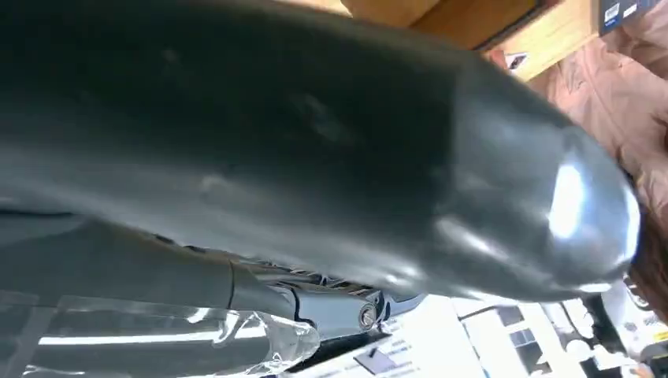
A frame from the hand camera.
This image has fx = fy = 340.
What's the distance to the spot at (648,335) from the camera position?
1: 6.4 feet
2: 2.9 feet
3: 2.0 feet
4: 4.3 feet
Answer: 4
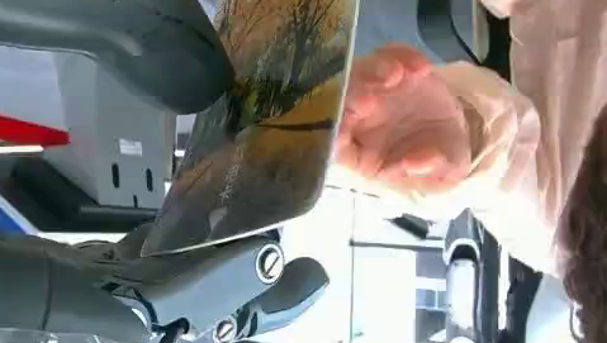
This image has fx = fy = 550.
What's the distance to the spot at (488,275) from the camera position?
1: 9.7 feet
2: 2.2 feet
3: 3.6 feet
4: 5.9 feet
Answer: 4
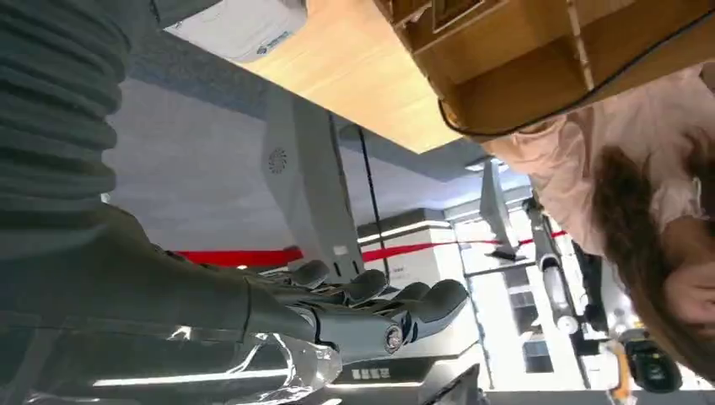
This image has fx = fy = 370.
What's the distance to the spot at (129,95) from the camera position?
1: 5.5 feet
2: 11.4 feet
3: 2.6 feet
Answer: 1
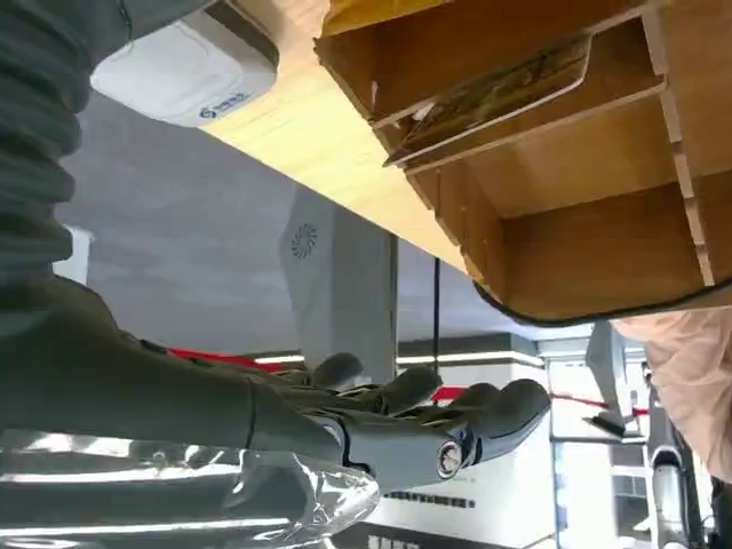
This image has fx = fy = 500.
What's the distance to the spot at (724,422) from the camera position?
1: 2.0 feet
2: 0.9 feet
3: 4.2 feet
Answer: 1
